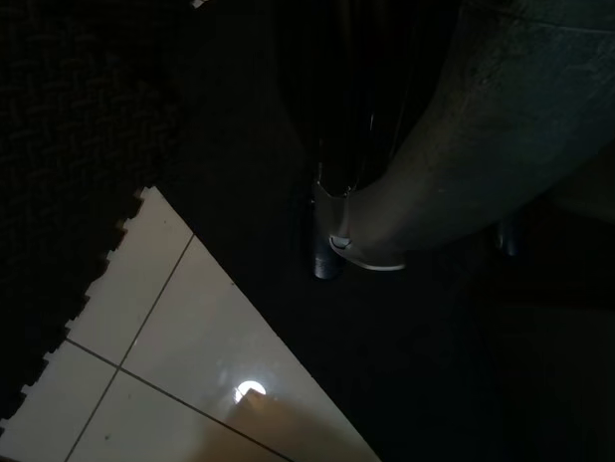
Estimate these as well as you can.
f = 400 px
Could you estimate how far the surface at <99, 371> is from the camera, in centimeters? Just the number. Answer: 58.5
How far back from the lens is the surface at <410, 299>, in centimeters? Just the number. Answer: 61.0
I wonder if the surface at <362, 434> is further away from the camera than the surface at <27, 120>. Answer yes or no. Answer: yes
The surface at <136, 254> — depth, in centimeters? Just the number. Answer: 60.4
